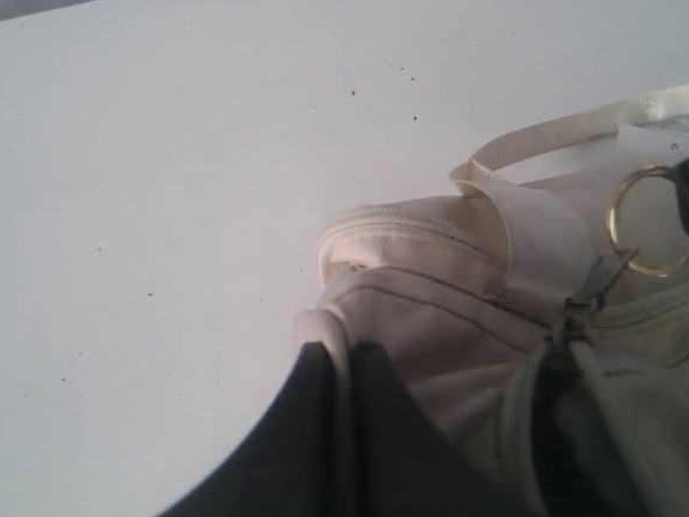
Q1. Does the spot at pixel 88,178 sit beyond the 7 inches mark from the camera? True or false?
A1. true

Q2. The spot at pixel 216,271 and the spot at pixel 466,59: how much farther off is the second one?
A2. Something like 2.7 inches.

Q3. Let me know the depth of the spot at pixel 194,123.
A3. 15.5 inches, roughly.

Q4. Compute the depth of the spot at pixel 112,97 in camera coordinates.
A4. I'd say 16.0 inches.

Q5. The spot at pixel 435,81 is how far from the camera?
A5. Maybe 15.9 inches.

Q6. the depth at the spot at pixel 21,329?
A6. About 13.1 inches from the camera.

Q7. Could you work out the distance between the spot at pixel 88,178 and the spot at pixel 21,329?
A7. They're about 4.1 inches apart.

